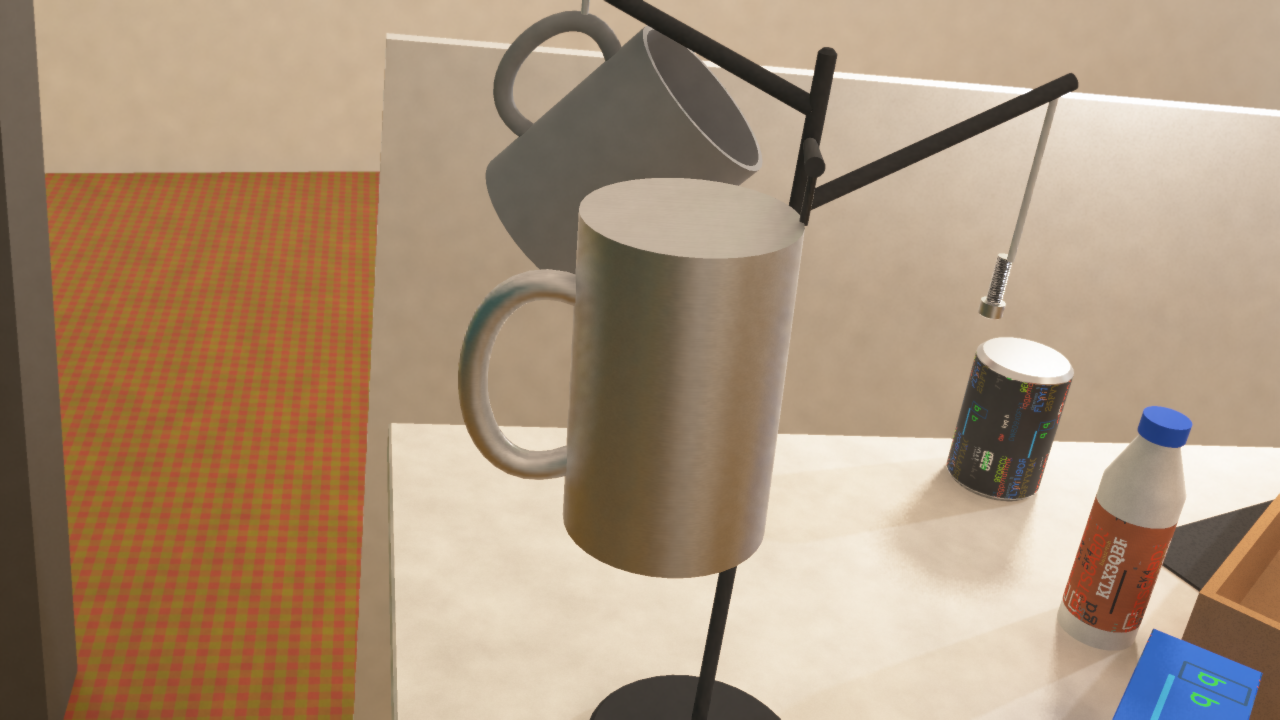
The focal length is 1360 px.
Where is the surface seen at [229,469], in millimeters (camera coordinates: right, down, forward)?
(-698, 186, 2318)

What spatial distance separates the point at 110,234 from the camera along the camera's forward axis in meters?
3.119

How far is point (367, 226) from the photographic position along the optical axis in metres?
3.362

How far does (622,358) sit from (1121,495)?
552 millimetres

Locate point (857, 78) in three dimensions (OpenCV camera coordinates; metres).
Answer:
(0.203, -0.263, 1.274)

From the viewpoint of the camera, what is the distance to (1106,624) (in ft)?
2.938

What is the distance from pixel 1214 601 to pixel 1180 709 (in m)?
0.122

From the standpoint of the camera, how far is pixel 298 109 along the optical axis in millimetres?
3563

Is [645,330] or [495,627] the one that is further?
[495,627]

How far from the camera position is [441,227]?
1.268m

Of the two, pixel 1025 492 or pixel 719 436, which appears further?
pixel 1025 492

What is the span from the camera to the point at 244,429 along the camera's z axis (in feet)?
8.003

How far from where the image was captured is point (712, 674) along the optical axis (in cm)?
72.6

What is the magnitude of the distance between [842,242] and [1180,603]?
1.677 ft

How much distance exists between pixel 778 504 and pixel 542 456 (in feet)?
1.893

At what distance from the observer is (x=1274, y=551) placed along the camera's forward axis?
1.015 m

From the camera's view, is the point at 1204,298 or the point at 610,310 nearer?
the point at 610,310

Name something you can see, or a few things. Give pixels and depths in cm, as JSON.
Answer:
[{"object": "mug", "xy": [659, 372], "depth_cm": 41.0}, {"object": "can", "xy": [1009, 418], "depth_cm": 102.7}]
